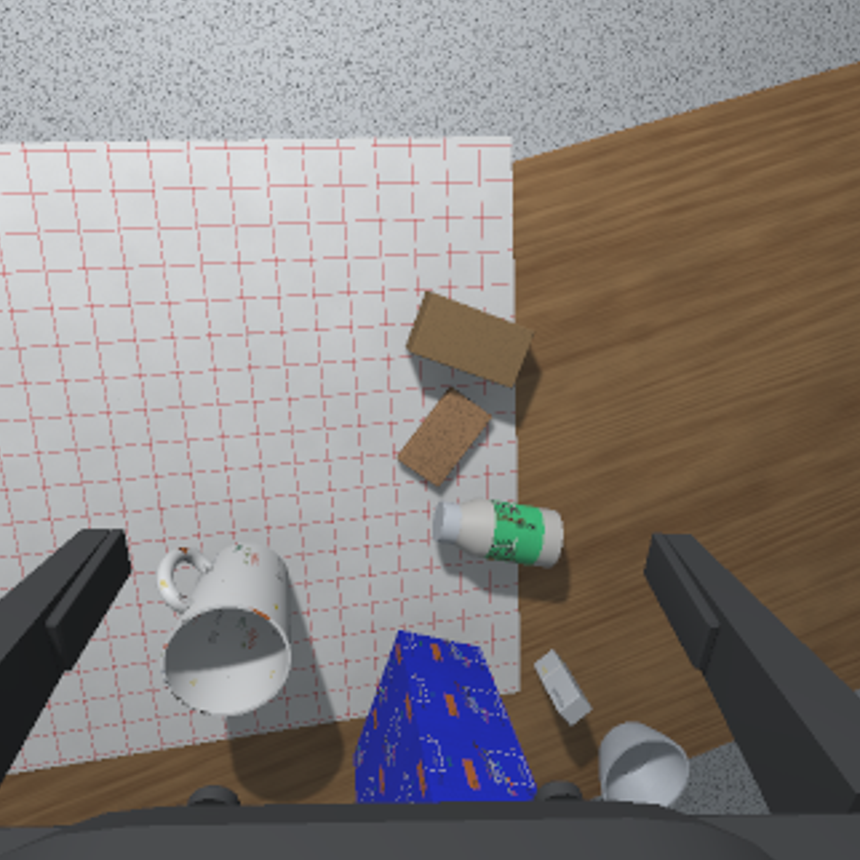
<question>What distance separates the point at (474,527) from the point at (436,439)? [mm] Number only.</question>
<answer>68</answer>
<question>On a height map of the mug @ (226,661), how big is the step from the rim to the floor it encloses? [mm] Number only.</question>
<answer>91</answer>
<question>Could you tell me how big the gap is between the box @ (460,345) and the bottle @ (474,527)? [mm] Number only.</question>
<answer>87</answer>
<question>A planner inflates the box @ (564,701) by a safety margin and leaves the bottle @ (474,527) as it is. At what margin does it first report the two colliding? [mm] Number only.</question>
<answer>92</answer>
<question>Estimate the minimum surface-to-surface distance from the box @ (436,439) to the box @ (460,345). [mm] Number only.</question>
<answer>15</answer>
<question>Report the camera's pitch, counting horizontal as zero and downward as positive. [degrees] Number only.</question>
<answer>72</answer>
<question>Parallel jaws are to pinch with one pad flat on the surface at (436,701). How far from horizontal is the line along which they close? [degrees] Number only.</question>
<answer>0</answer>
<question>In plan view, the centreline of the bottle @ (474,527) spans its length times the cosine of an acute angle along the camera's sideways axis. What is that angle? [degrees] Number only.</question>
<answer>13</answer>
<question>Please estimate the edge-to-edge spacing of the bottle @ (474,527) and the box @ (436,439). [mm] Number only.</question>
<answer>10</answer>
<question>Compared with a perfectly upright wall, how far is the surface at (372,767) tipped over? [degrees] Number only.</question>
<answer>0</answer>
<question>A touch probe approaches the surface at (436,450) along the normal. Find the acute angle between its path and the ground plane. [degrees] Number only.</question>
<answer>90</answer>
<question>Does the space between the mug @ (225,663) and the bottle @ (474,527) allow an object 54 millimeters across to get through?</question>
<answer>Yes.</answer>
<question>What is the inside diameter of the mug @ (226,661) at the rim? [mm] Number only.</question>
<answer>71</answer>
